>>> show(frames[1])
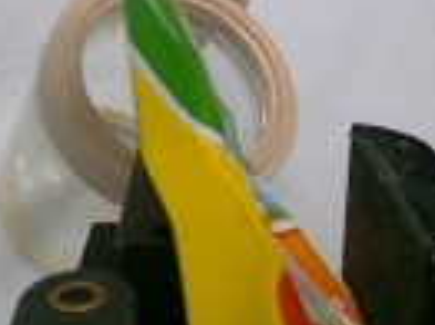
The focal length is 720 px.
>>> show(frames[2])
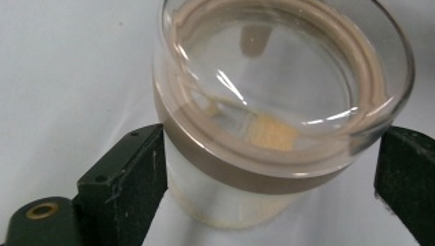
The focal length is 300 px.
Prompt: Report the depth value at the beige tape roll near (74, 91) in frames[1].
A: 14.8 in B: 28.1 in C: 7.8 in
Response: C: 7.8 in

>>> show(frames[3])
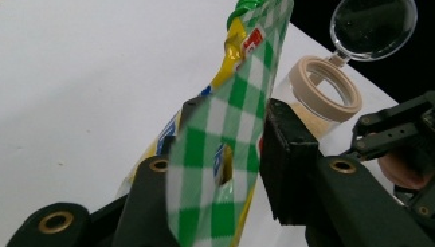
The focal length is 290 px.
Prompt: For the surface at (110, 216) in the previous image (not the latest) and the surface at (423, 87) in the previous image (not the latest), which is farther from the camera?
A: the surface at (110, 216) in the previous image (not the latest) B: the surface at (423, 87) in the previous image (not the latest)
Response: B: the surface at (423, 87) in the previous image (not the latest)

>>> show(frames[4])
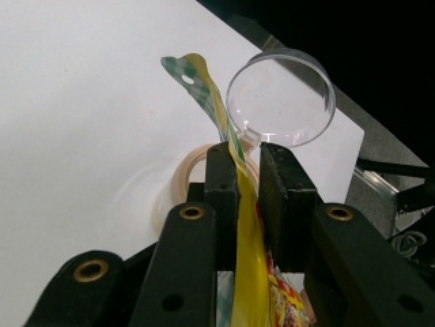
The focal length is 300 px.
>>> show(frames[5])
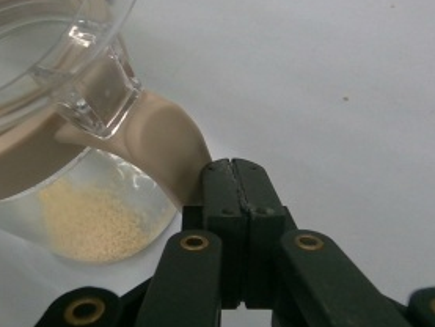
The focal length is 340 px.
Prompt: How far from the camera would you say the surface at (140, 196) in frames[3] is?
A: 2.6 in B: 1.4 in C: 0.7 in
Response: A: 2.6 in

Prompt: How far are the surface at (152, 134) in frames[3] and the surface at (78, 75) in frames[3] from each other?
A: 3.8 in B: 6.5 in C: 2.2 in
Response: A: 3.8 in

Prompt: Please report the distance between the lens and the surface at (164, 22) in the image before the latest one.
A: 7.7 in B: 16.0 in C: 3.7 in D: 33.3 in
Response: B: 16.0 in

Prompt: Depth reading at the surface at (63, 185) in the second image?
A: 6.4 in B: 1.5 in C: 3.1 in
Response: A: 6.4 in

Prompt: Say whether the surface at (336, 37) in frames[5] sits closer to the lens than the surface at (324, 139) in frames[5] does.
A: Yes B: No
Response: B: No

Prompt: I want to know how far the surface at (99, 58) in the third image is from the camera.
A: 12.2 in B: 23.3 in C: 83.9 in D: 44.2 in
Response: A: 12.2 in

